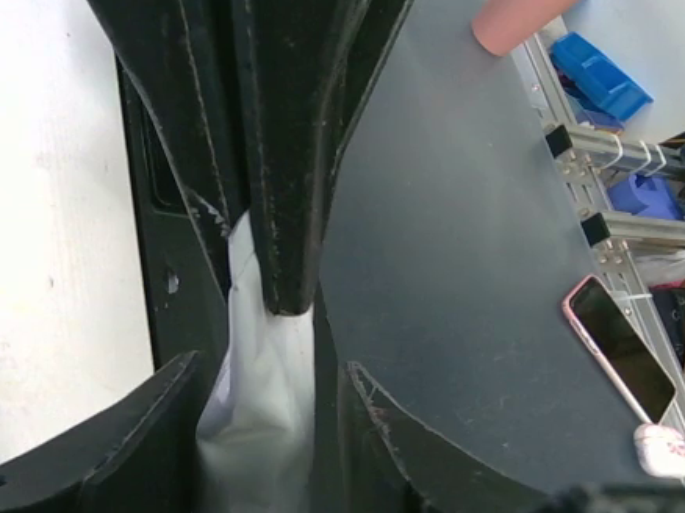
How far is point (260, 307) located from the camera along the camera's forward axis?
0.097 meters

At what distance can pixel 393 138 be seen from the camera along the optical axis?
1.983 feet

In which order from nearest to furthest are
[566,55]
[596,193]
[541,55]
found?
1. [596,193]
2. [541,55]
3. [566,55]

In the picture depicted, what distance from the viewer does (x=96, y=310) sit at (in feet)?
1.196

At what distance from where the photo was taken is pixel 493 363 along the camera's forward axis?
1.767 ft

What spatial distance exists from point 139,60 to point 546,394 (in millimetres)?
548

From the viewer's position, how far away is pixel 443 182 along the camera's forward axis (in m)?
0.616

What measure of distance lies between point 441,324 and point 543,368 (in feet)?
0.391

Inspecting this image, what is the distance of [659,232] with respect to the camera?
77.7 cm

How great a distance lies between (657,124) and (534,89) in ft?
5.637

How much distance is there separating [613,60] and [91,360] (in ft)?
8.139

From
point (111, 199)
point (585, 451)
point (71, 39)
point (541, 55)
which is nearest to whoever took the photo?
point (111, 199)

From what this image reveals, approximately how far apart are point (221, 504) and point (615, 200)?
0.789 meters

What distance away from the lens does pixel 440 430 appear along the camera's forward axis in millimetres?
472

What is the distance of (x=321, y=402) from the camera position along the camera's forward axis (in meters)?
0.421

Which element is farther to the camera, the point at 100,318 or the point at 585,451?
the point at 585,451

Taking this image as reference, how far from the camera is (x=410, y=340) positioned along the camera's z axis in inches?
19.57

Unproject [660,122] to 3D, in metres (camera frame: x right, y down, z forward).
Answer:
(1.103, -0.461, 2.263)

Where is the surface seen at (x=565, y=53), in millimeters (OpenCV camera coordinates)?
(795, -723, 2329)

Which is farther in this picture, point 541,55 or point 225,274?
point 541,55

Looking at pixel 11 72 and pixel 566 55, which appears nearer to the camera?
pixel 11 72

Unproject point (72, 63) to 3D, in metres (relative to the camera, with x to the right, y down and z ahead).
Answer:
(-0.195, -0.139, 0.437)
